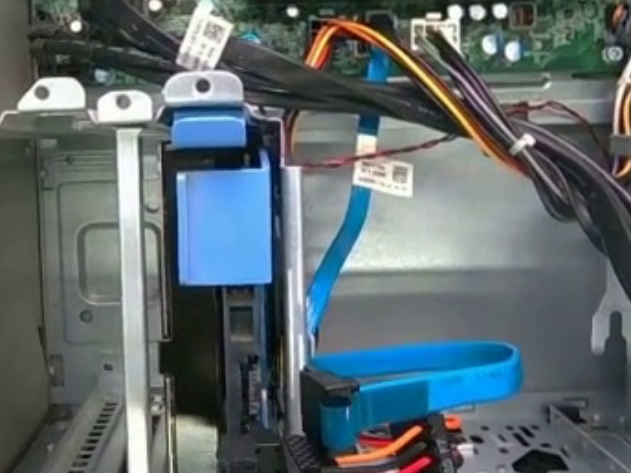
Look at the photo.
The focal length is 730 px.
### What distance is the disk at column 213, row 224 from the camera at?
a. 16.4 centimetres
b. 8.1 centimetres
a

### Taking depth into account, what's the distance between the disk at column 213, row 224 and the red-orange power connector at column 384, row 461?
a. 7.0 centimetres
b. 12.4 centimetres
a

### Depth reading at the grey drive cage at column 83, row 272?
a. 17.2 centimetres
b. 56.4 centimetres
c. 31.2 centimetres
d. 9.5 centimetres
c

